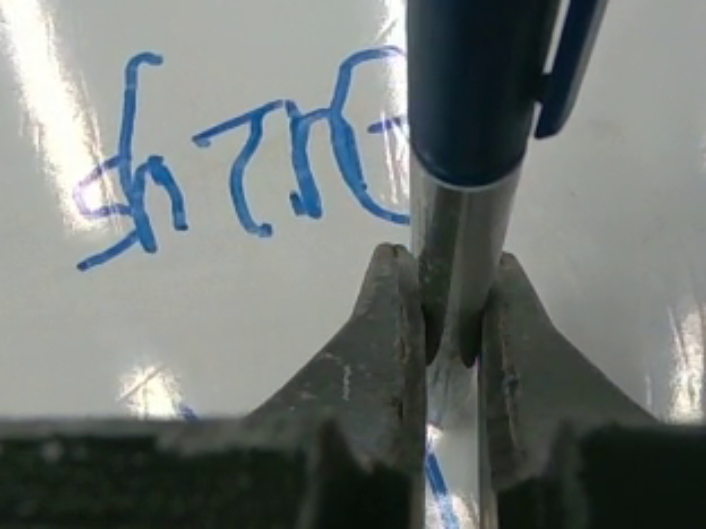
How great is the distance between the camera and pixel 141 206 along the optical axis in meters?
0.21

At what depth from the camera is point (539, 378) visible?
92mm

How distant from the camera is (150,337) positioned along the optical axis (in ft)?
0.69

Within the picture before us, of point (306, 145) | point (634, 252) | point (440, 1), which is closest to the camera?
point (440, 1)

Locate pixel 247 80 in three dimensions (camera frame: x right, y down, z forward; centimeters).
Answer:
(-2.4, -4.2, 20.4)

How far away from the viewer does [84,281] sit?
0.704ft

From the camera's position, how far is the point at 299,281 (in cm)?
20.0

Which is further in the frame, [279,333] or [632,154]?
[279,333]

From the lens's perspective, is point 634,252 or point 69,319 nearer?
point 634,252

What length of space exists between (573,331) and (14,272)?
0.426 ft

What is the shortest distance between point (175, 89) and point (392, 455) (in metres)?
0.14

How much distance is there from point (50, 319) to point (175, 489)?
0.19 meters

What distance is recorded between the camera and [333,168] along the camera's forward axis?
0.651ft

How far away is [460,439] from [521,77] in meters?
0.14

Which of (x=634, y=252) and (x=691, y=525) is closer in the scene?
(x=691, y=525)

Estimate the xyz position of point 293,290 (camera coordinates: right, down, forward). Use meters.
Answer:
(-0.013, 0.005, 0.200)

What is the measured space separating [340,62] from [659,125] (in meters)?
0.07

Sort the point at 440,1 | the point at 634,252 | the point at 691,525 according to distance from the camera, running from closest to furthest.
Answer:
the point at 691,525
the point at 440,1
the point at 634,252

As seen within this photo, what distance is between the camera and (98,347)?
213 millimetres

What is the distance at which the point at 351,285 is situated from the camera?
0.20 meters

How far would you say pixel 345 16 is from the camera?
198 mm

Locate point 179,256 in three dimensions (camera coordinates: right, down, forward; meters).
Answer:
(-0.039, -0.002, 0.208)

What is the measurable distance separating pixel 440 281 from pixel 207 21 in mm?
126
